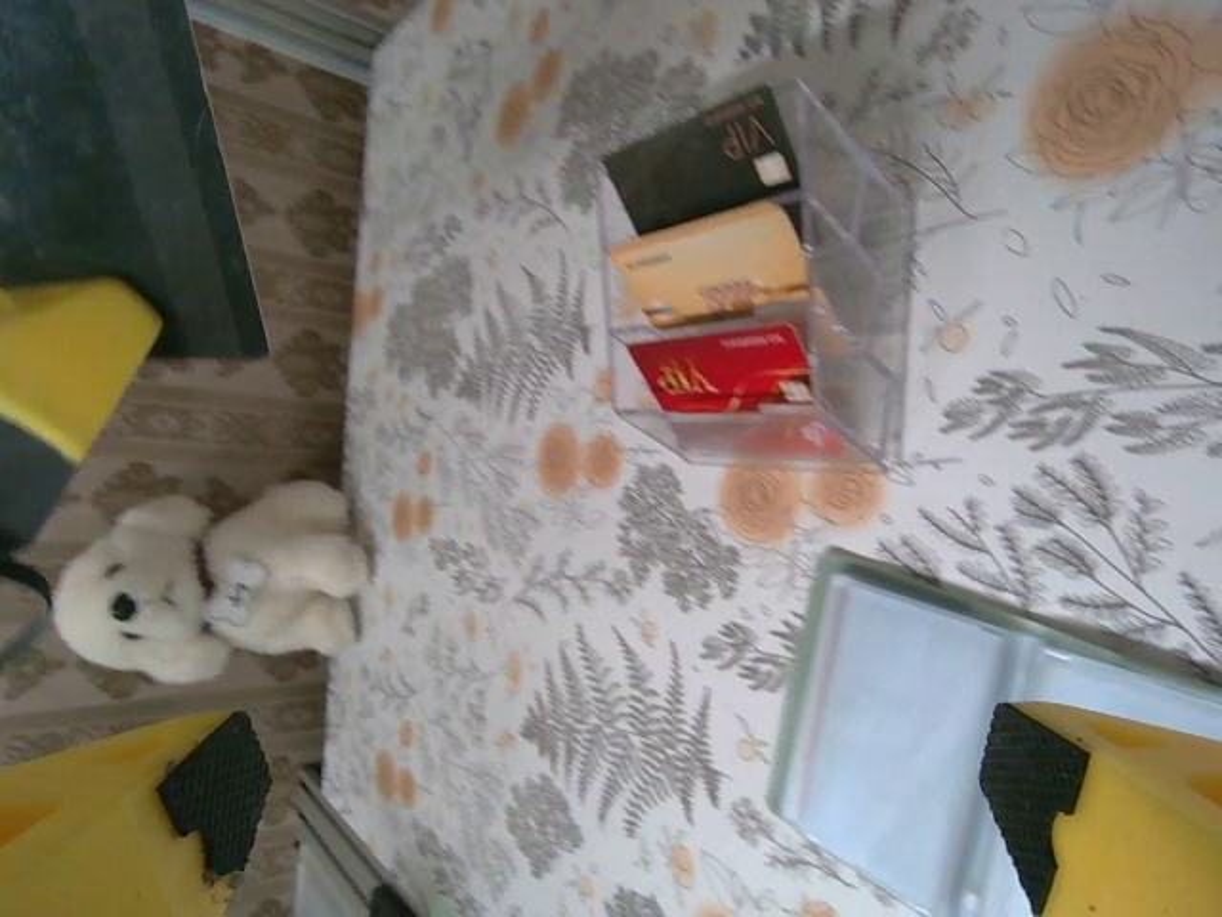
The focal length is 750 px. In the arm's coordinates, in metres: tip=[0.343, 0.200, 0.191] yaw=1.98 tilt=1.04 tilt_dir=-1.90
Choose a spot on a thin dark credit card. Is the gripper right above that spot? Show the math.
Thin dark credit card: at (722, 161)
Where the gripper would land: (1125, 653)
Error right in the picture ≈ -0.081 m
Error up in the picture ≈ 0.164 m
Picture right, in the arm's axes = (cos(yaw), sin(yaw)) = (cos(1.98), sin(1.98)) = (-0.398, 0.917)
Picture up, in the arm's axes = (-sin(yaw), cos(yaw)) = (-0.917, -0.398)
Move = error right × picture right + error up × picture up = -0.081 × (-0.398, 0.917) + 0.164 × (-0.917, -0.398) = (-0.118, -0.140) m
Target = tip + move = (0.343, 0.200) + (-0.118, -0.140) = (0.225, 0.060) m
Distance to move = √((-0.118)² + (-0.140)²) = 0.183 m
Lined up (within 0.02 m)? 0.183 ≥ 0.02, so no
